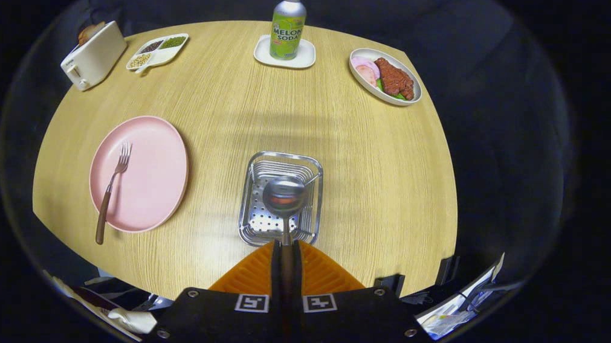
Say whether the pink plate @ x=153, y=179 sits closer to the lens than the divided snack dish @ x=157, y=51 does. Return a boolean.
True
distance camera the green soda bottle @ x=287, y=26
26.4 cm
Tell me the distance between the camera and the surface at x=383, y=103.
38.1 cm
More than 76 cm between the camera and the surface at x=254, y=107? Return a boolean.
False
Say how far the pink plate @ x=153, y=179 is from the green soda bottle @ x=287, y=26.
37.9 cm
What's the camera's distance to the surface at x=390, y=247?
28.2 cm
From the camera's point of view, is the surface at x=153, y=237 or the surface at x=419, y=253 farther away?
The surface at x=419, y=253
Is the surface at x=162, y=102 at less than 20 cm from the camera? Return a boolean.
False
